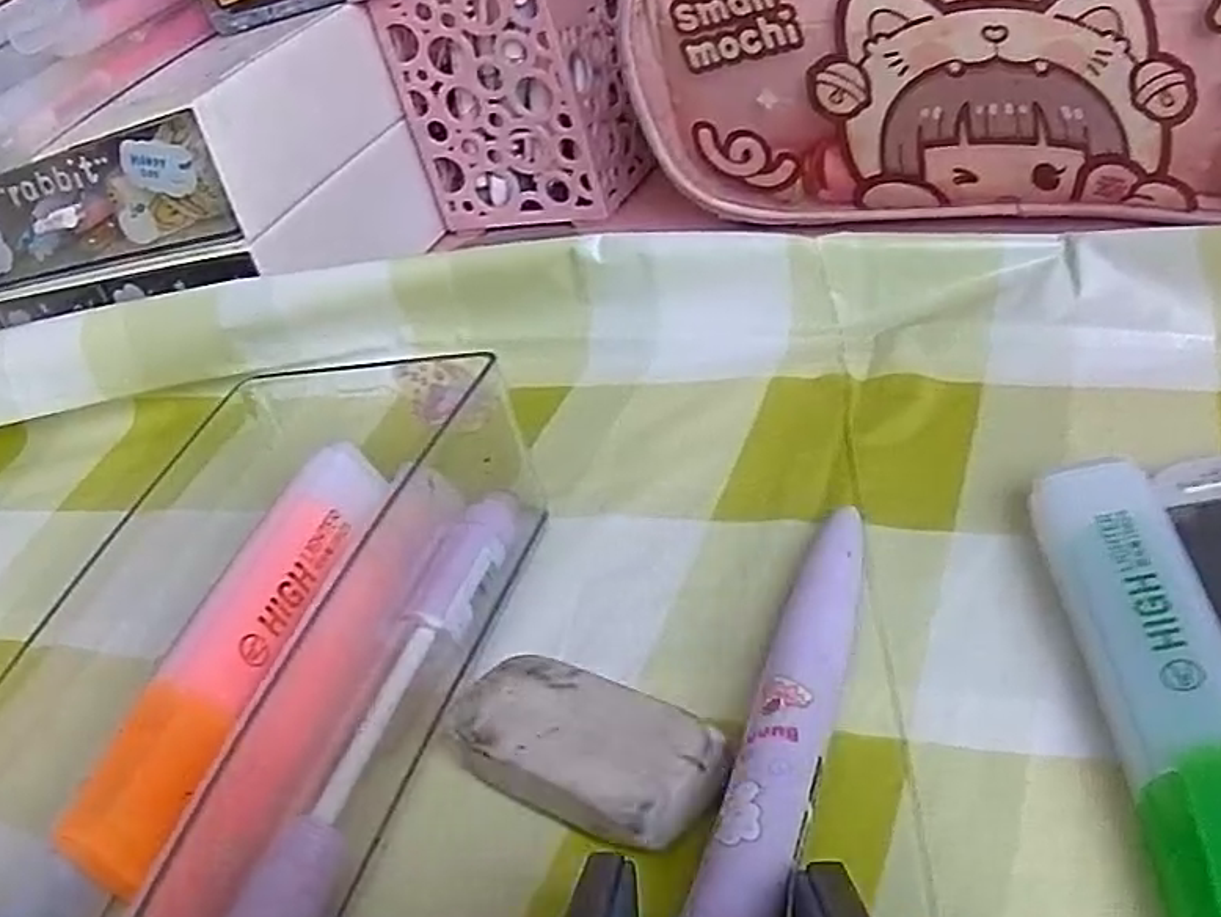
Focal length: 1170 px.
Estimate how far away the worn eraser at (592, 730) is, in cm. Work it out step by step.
Real size ≈ 2.7 cm
Edge pixels: (553, 820), (615, 681)
Size in pixels = sqrt((615 - 553)^2 + (820 - 681)^2) = 152 px
Distance = focal length * real size / size in pixels = 1170 * 2.7 / 152 = 20.8 cm
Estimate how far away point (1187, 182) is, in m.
0.292
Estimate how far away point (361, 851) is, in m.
0.204
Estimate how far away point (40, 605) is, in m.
0.297
